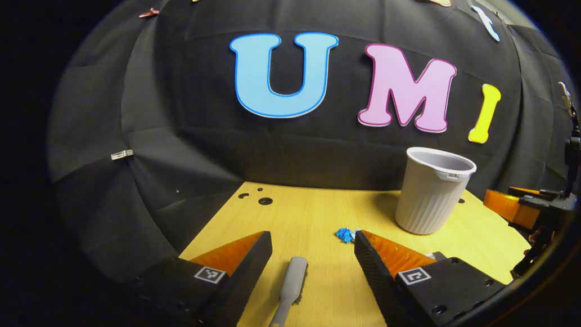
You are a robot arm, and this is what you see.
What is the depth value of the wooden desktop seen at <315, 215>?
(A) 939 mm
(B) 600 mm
B
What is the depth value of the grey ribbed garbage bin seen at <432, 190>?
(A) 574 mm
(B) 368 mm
B
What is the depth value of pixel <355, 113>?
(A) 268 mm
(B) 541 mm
B
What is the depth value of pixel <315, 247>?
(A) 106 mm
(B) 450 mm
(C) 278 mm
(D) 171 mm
B
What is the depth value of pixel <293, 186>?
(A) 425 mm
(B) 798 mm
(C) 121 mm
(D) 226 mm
B
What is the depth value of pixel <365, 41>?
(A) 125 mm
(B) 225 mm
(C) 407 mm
C
